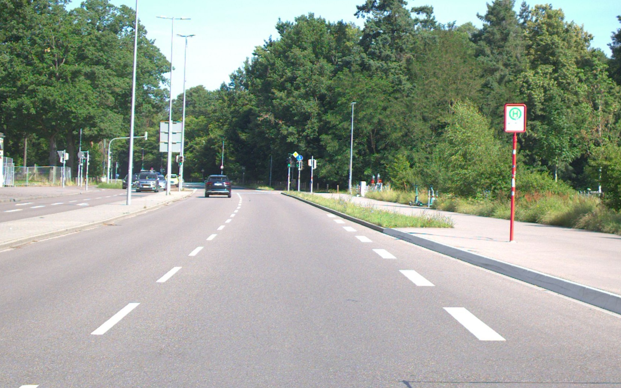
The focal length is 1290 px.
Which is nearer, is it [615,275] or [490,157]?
[615,275]

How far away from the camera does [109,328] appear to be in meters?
12.8

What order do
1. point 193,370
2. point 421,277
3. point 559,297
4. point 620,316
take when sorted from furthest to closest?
point 421,277
point 559,297
point 620,316
point 193,370

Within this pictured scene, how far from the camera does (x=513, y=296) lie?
55.7 feet

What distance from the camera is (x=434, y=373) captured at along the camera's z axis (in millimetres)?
10179

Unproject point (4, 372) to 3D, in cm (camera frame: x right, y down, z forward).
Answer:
(-239, 139, 1012)

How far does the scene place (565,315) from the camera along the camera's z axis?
14791 mm

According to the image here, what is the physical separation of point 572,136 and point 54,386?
2098 inches

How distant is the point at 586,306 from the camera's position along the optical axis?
15.9m

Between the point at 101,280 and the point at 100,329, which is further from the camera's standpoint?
the point at 101,280

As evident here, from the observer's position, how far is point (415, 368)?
10467 millimetres

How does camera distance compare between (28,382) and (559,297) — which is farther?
(559,297)

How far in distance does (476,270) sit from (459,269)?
290 millimetres

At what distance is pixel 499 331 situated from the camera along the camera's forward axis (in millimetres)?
13132

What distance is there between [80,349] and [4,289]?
6094 millimetres

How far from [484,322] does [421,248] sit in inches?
544

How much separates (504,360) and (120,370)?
11.0 feet

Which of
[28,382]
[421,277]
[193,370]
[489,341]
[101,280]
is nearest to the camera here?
[28,382]

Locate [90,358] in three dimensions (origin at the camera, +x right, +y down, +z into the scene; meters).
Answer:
(-1.83, 1.36, 10.77)

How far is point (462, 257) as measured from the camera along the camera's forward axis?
81.6 ft

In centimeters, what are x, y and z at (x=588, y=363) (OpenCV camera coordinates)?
(237, 143, 1097)

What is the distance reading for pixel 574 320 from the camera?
14306 millimetres

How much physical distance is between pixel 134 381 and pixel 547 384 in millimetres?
3142
